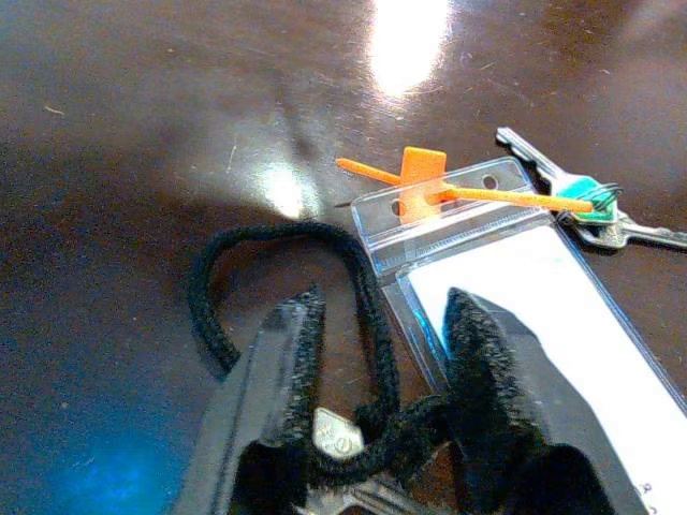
### Out of the badge @ (538, 290) and the spot at (538, 129), which is closer in? Answer in JSON.
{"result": "badge @ (538, 290)"}

### The spot at (236, 324) is how far from the camera in metres? No need to be exact. Answer in JSON.
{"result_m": 0.11}

### delta depth the spot at (296, 35) vs the spot at (99, 264) in metres? No need to be exact. Answer in JSON.
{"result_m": 0.06}

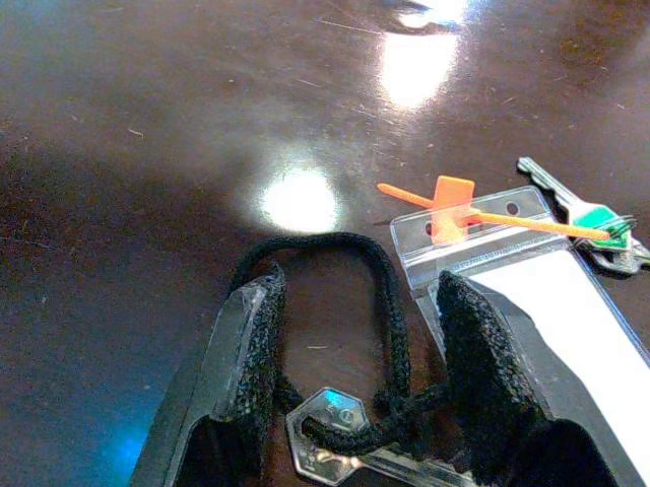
### Out of the spot at (234, 355) and the orange tag @ (451, 204), which is closer in? Answer in JSON.
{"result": "spot at (234, 355)"}

### The silver key @ (326, 467) is how far from the camera in metres? No need to be exact. Answer in JSON.
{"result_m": 0.09}

### delta depth the spot at (543, 24) vs the spot at (547, 285) in metres? No need to be exact. Answer in JSON.
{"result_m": 0.08}

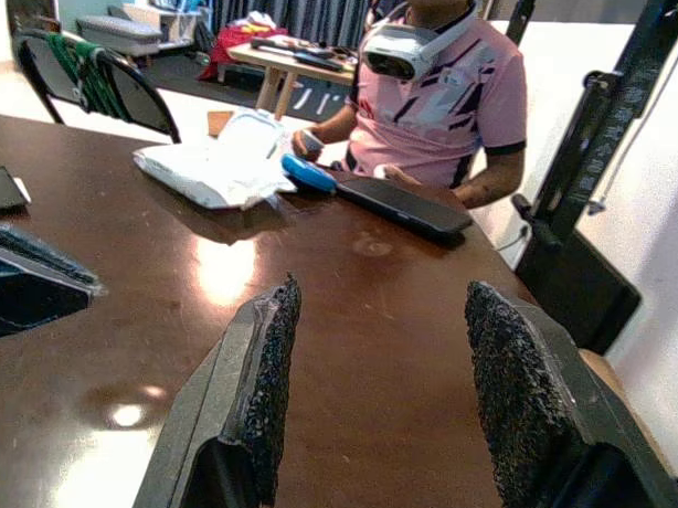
### Out of the spot at (148, 478) and the person @ (441, 85), which is closer in? Answer in JSON.
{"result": "spot at (148, 478)"}

### The spot at (31, 358) is how far from the camera in metres? No need to be exact. Answer in JSON.
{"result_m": 0.23}

